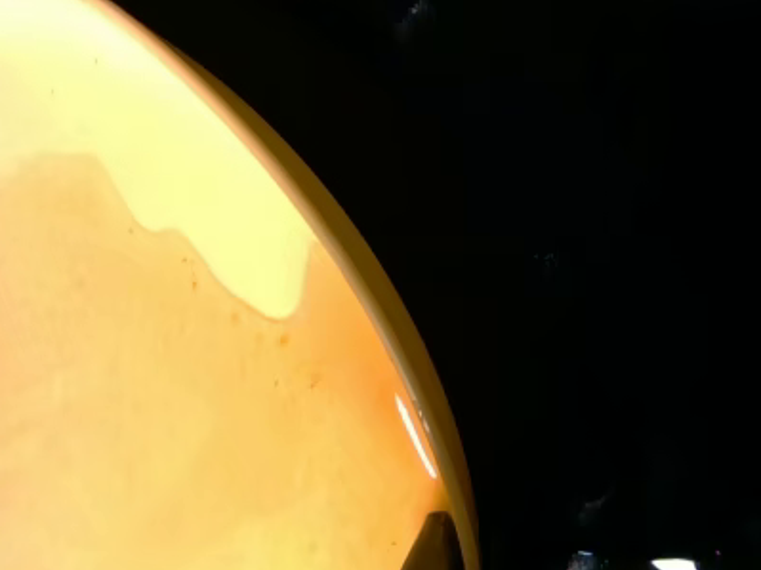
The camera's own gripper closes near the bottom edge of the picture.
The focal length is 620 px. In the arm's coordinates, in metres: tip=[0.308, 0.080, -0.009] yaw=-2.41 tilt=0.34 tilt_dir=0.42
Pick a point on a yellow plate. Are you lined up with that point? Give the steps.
Yellow plate: pixel (103, 336)
Where the gripper would land: (463, 546)
Offset right in the picture ≈ -0.067 m
Offset up in the picture ≈ 0.028 m
Picture right, in the arm's axes = (cos(yaw), sin(yaw)) = (cos(-2.41), sin(-2.41)) = (-0.744, -0.668)
Picture up, in the arm's axes = (-sin(yaw), cos(yaw)) = (0.668, -0.744)
Move = offset right * picture right + offset up * picture up = -0.067 * (-0.744, -0.668) + 0.028 * (0.668, -0.744) = (0.069, 0.024) m
Target = tip + move = (0.308, 0.080) + (0.069, 0.024) = (0.377, 0.104) m
Distance to move = sqrt(0.069^2 + 0.024^2) = 0.073 m
Lined up (within 0.02 m)? 0.073 >= 0.02, so no
